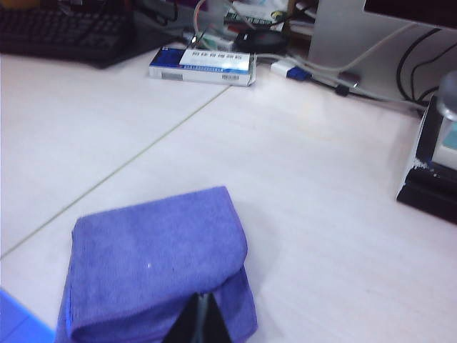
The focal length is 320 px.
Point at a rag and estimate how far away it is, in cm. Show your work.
Location: (157, 257)
Edge pixels: (69, 264), (243, 264)
Size in the image = 243 - 69 = 174 px
Real size ≈ 15.5 cm
Distance = focal length * real size / size in the image = 320 * 15.5 / 174 = 28.5 cm
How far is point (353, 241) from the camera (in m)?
0.358
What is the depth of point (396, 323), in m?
0.292
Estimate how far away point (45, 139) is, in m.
0.464
